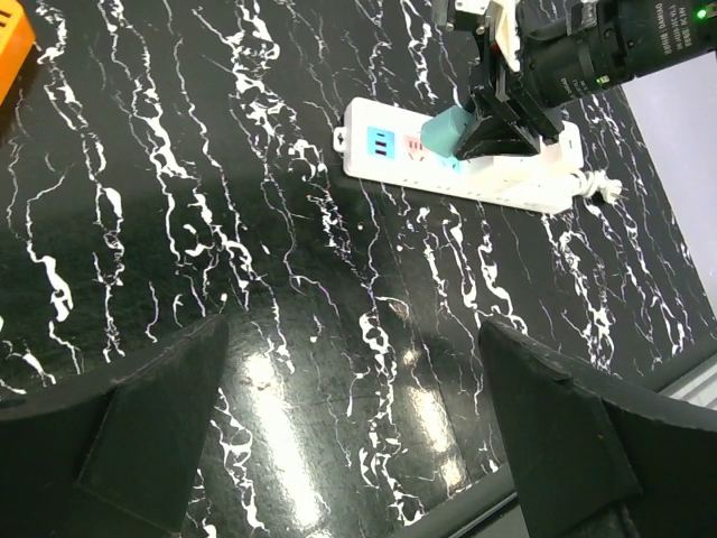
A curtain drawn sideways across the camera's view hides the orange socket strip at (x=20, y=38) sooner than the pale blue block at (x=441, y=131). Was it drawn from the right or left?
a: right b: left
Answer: b: left
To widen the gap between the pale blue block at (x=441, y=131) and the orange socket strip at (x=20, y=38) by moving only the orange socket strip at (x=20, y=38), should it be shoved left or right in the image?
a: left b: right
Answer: a: left
